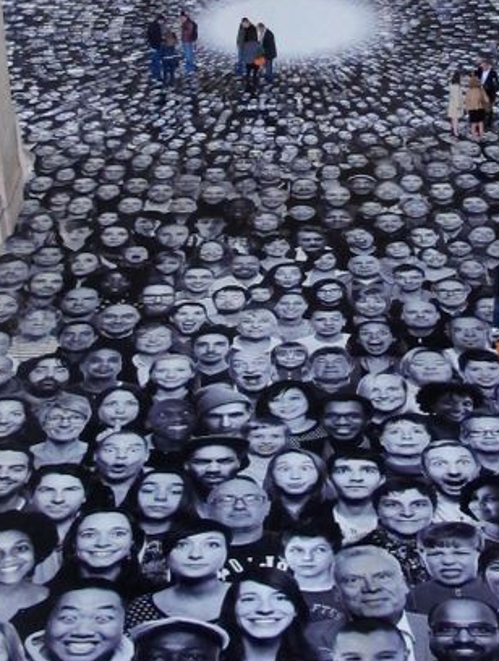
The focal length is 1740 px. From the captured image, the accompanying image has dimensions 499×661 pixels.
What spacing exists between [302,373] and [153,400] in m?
1.72

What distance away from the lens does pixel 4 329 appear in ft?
66.2

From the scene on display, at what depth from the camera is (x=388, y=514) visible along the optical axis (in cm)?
1712

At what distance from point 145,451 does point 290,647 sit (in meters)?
3.31

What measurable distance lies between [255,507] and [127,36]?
13358mm

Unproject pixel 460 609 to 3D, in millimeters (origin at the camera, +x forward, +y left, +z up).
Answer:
(15893, -1873, -2482)

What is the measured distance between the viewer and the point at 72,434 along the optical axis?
18.3 metres

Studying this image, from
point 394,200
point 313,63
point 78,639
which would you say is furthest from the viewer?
point 313,63

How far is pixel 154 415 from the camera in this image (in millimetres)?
18657

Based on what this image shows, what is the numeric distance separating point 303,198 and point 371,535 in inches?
289

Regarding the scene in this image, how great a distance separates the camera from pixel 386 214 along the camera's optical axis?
74.4 feet

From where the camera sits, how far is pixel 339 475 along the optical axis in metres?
17.7

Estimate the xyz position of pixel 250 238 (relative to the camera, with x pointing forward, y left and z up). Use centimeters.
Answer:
(2219, -1, 117)

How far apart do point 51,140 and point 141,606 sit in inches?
411

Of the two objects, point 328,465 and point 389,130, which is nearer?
point 328,465

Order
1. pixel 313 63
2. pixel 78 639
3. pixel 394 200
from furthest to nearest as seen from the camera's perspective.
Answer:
1. pixel 313 63
2. pixel 394 200
3. pixel 78 639

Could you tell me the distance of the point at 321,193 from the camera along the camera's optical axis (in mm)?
23300

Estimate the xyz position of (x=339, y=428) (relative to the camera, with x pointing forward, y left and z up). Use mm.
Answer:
(18417, -934, -1019)

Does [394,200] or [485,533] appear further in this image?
[394,200]

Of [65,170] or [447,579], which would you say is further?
[65,170]

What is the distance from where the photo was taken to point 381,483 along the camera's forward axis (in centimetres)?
1755

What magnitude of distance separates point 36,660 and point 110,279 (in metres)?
6.87

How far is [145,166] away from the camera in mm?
24110
